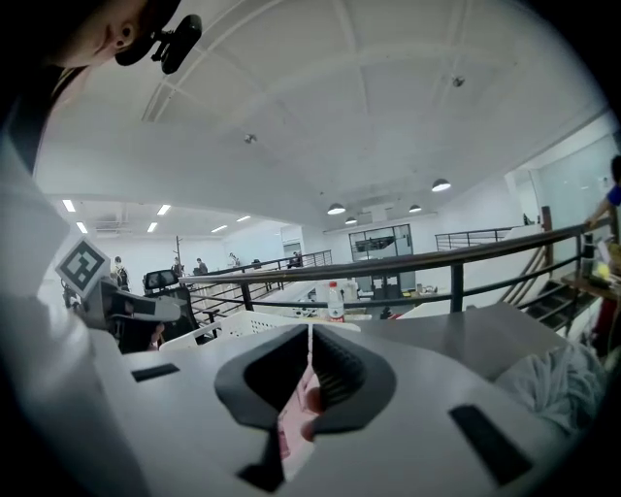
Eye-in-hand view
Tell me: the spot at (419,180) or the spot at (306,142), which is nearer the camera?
The spot at (306,142)

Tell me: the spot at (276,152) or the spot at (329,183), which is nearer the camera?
The spot at (276,152)

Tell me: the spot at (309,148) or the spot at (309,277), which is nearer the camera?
The spot at (309,277)

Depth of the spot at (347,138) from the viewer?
2.83 metres

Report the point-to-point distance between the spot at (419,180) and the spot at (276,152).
4.92 metres

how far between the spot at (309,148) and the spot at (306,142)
0.20 metres

